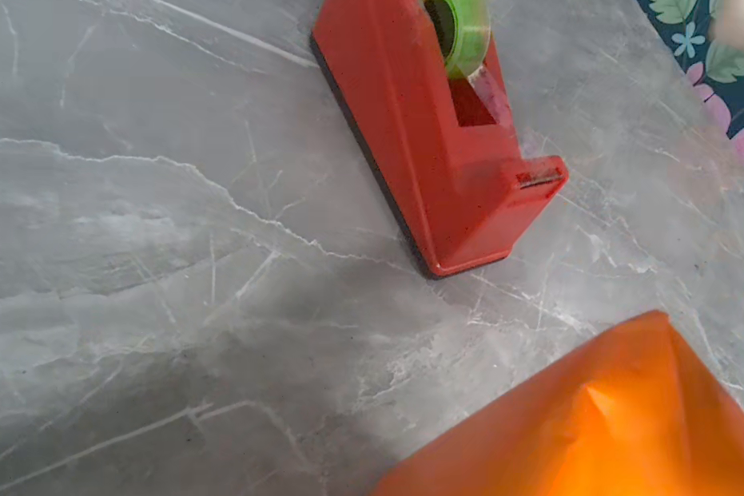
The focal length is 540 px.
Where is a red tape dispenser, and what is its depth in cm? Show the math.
Pixel: (401, 31)
Edges: (355, 130), (497, 58)
Apparent size = √((497 − 355)² + (130 − 58)²) = 159 px
Actual size ≈ 7.8 cm
Distance from the camera = focal length × actual size / apparent size = 540 × 7.8 / 159 = 26.5 cm
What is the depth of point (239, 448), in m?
0.196
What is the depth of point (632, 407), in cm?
10.9
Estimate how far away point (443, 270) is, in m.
0.264
